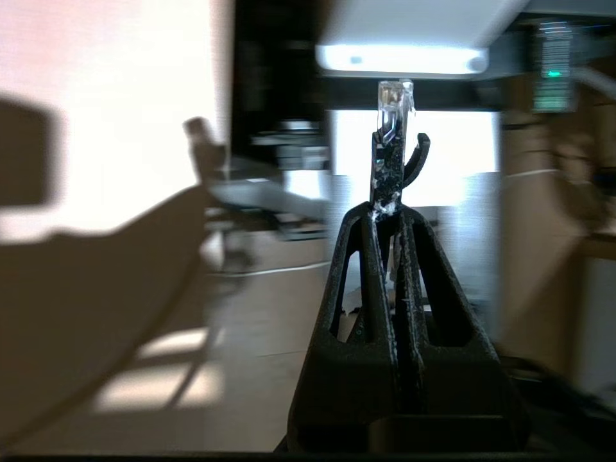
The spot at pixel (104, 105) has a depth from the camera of 8.6 in.
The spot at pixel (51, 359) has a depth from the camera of 8.9 in.
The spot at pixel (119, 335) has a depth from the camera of 9.3 in.
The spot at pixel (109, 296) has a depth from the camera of 9.1 in.
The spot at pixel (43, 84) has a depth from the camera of 8.3 in.
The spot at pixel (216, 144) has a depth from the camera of 9.4 in.
